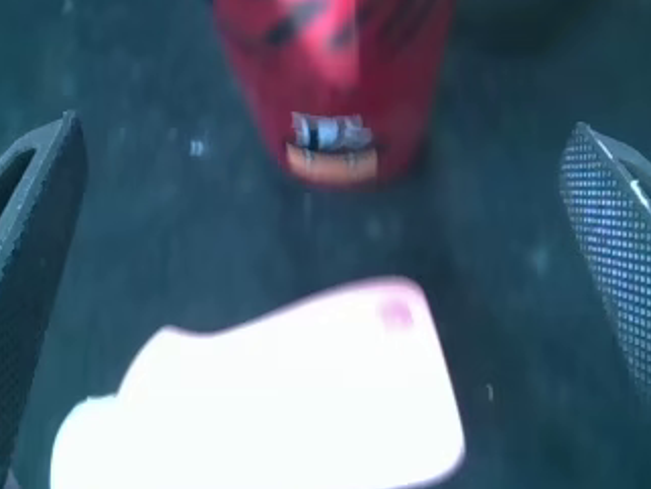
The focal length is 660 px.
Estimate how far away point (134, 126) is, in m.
0.237
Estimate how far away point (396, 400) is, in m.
0.175
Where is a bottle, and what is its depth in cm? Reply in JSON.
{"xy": [288, 410], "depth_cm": 17.9}
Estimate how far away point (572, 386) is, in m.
0.191
